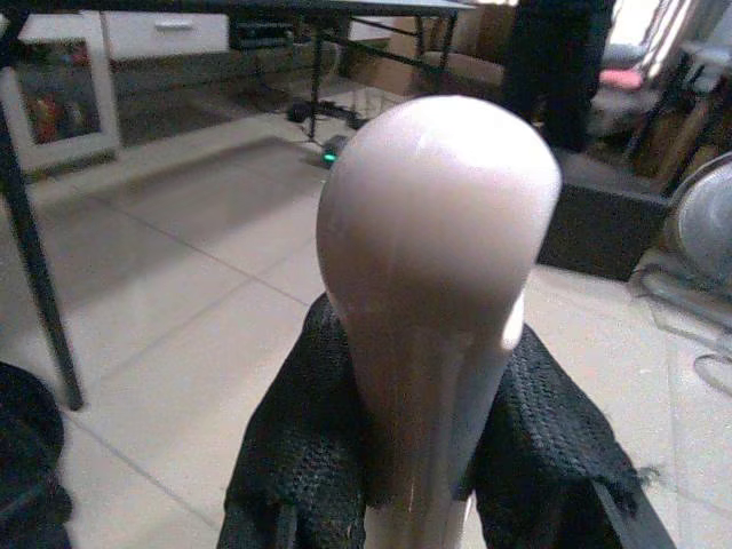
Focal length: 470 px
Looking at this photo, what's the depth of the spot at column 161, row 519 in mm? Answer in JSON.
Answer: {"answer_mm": 690}
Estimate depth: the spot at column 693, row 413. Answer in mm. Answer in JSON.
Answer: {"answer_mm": 1022}
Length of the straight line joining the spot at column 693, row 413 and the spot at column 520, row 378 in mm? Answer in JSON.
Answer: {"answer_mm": 1216}
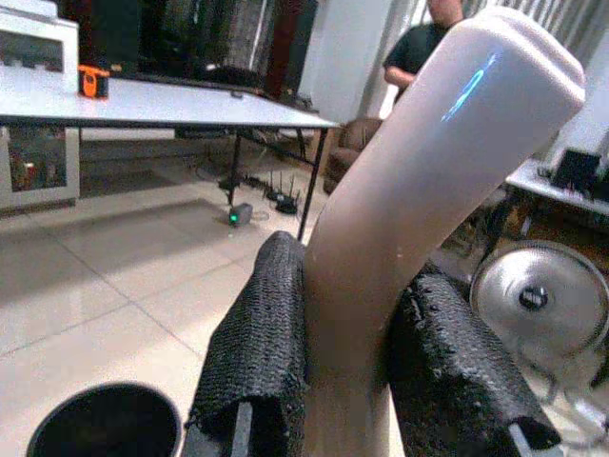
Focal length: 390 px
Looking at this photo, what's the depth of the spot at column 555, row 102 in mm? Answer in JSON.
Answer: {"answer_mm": 64}
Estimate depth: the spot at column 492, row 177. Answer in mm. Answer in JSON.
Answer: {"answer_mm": 67}
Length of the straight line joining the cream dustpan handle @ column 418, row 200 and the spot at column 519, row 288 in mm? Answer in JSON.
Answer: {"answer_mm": 1474}
